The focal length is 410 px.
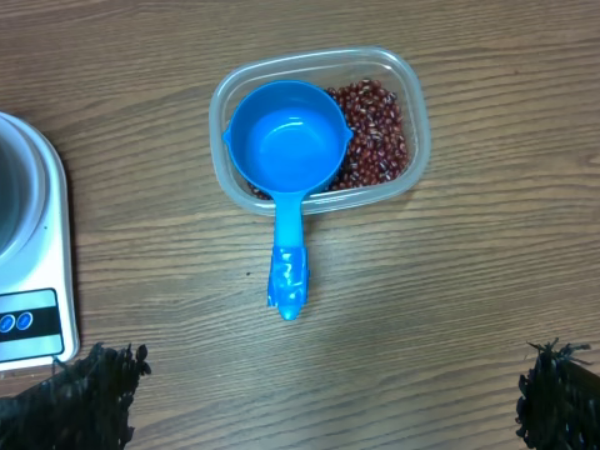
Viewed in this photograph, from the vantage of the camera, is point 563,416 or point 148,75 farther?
point 148,75

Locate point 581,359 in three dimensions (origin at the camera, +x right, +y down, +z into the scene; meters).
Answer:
(0.246, 0.118, 0.332)

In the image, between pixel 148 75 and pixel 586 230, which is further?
pixel 148 75

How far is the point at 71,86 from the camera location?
0.393 metres

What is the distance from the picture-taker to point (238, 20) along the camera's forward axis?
1.280 ft

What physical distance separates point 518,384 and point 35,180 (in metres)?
0.436

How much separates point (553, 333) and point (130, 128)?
421mm

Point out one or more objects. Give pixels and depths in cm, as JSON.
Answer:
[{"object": "scoop", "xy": [285, 139], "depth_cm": 33.8}, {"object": "tub", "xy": [315, 56], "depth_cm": 30.2}]

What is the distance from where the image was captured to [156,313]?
363mm

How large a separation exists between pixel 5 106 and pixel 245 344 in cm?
31.1

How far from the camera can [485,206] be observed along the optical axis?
353mm

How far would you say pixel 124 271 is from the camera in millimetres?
370

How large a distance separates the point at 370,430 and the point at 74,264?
11.62 inches

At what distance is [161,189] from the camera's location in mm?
376

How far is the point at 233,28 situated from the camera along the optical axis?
39.0cm

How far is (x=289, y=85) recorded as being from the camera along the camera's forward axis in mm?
306

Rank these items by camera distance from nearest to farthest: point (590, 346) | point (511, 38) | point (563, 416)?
1. point (563, 416)
2. point (590, 346)
3. point (511, 38)

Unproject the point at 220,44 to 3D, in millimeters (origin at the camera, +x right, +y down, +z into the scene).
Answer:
(-74, -171, 388)
